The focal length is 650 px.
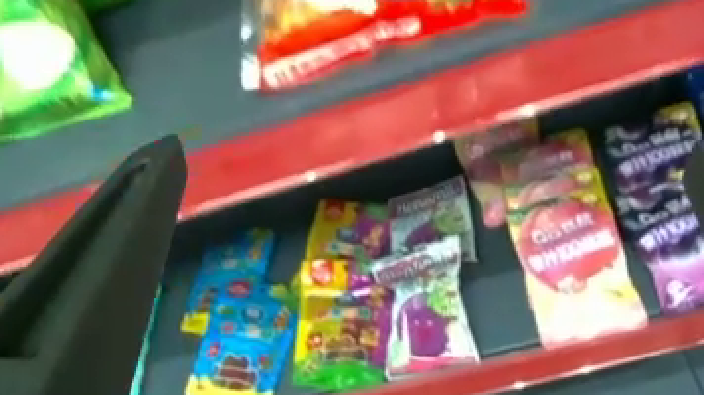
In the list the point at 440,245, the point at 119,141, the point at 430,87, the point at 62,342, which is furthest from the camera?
the point at 440,245

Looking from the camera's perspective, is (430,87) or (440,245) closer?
(430,87)

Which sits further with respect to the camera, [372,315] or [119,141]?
[372,315]

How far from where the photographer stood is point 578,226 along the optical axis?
2.365 feet

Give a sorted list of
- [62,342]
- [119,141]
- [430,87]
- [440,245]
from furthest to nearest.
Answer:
[440,245], [119,141], [430,87], [62,342]

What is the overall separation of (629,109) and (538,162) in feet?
0.439

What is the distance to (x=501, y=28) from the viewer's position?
38.9 cm

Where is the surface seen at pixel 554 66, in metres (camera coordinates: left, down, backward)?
(-0.119, -0.076, -0.380)

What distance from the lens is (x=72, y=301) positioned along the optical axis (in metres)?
0.088

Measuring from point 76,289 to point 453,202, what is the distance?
0.760 m

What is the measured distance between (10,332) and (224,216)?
887 mm

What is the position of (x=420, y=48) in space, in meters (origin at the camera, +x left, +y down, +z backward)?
(-0.042, -0.091, -0.403)

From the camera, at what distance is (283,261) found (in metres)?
0.880

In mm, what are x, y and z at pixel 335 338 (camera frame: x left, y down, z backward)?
(19, 166, -769)

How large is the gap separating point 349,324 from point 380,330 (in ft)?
0.130

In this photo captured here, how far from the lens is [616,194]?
758 mm

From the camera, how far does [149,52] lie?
1.720ft

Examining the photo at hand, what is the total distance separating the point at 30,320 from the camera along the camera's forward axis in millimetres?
86

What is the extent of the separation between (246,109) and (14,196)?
0.576 ft

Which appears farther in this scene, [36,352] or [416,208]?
[416,208]

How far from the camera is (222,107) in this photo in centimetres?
44.2

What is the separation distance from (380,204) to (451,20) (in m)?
0.501

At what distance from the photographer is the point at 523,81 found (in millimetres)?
385
